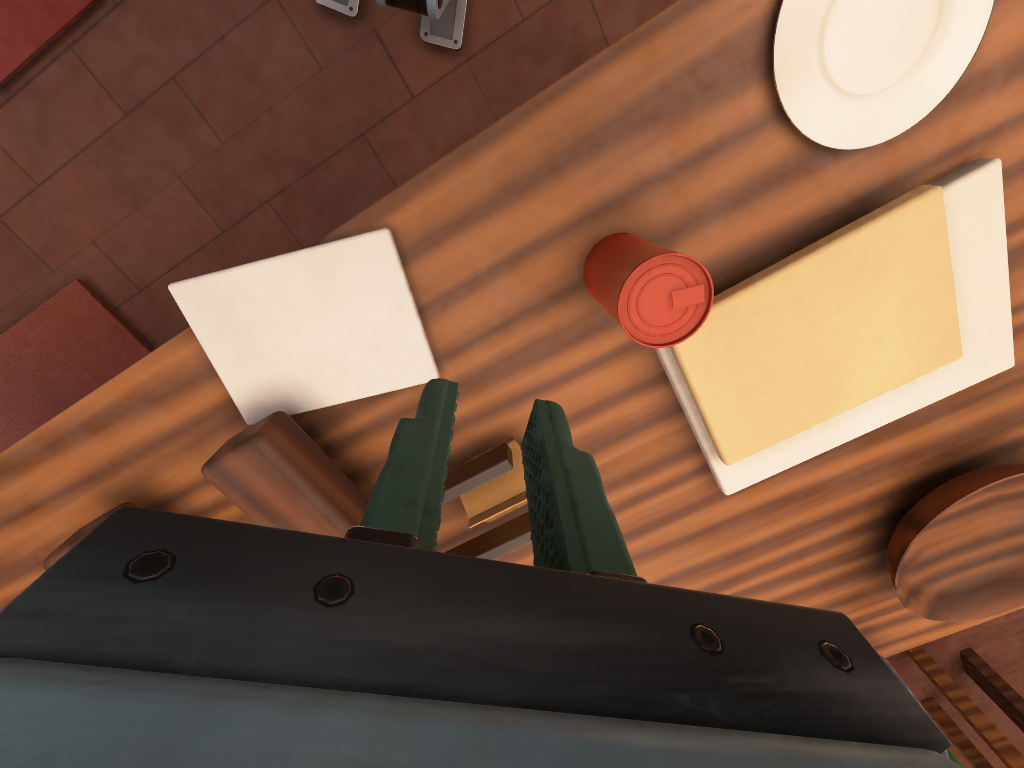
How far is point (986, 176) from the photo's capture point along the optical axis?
1.309 ft

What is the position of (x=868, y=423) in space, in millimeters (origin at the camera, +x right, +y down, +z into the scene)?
(412, 46, 508)

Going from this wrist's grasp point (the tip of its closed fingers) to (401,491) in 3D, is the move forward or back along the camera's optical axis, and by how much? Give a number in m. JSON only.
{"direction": "back", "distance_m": 0.062}

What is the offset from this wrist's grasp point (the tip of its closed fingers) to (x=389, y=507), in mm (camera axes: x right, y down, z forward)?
(-17, 13, -66)

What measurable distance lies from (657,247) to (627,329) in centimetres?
6.8

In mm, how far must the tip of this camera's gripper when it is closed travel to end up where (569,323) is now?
326

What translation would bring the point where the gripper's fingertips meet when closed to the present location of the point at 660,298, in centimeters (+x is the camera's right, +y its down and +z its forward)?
(11.8, -7.4, 17.4)

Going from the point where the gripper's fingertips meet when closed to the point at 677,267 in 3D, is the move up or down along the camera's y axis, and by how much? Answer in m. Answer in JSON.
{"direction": "up", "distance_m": 0.095}

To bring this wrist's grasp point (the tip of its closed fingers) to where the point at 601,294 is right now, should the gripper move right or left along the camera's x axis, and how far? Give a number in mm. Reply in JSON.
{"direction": "right", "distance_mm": 84}

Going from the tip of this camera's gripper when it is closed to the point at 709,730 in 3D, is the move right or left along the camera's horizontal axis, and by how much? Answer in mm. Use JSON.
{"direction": "right", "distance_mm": 30}

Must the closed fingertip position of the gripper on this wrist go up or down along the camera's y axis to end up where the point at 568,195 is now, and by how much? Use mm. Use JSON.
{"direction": "up", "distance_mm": 187}

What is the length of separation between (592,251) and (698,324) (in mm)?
139

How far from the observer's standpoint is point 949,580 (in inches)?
25.08

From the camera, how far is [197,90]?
101.4 centimetres

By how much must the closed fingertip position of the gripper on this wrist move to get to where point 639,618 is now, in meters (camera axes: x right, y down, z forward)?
(0.025, 0.022, -0.091)

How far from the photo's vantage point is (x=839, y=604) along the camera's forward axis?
677 mm

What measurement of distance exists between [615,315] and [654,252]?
2.09 inches

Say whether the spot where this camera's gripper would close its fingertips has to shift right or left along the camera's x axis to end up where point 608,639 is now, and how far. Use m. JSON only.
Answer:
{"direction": "right", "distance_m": 0.020}

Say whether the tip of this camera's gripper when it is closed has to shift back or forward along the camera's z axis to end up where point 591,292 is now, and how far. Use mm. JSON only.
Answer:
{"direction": "forward", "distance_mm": 277}

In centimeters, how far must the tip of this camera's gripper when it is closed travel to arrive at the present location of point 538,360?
33.0
